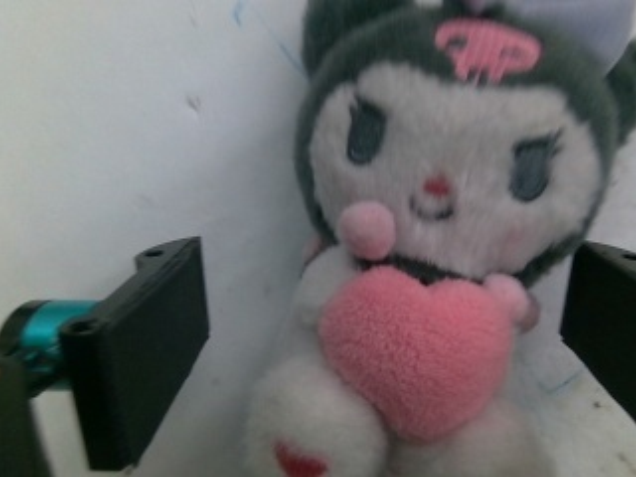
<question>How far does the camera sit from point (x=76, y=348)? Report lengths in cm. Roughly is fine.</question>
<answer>Somewhere near 6 centimetres.</answer>
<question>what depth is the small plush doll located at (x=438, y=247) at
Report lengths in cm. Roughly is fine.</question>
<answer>Close to 7 centimetres.</answer>
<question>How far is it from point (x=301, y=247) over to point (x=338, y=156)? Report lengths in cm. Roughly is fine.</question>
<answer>About 5 centimetres, straight-line.</answer>
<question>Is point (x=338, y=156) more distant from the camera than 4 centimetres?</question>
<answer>yes</answer>
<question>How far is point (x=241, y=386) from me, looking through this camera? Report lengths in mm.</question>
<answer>Roughly 114 millimetres.</answer>
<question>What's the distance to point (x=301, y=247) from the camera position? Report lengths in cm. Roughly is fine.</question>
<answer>Depth: 12 centimetres.</answer>
